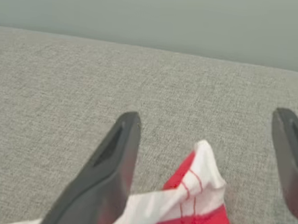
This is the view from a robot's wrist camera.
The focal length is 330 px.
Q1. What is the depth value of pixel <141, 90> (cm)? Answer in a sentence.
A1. The estimated depth of pixel <141, 90> from the camera is 20.5 cm.

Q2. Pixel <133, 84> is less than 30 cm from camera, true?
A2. Yes.

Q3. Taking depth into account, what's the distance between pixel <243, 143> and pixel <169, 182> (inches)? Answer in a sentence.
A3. Pixel <243, 143> and pixel <169, 182> are 1.6 in apart.

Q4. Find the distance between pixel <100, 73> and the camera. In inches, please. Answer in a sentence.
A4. From the lens, pixel <100, 73> is about 8.8 in away.

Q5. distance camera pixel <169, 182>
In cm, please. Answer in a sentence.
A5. Pixel <169, 182> sits 15.3 cm from the camera.

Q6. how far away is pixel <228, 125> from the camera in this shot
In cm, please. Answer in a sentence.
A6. Measured from the camera, pixel <228, 125> is 17.3 cm away.

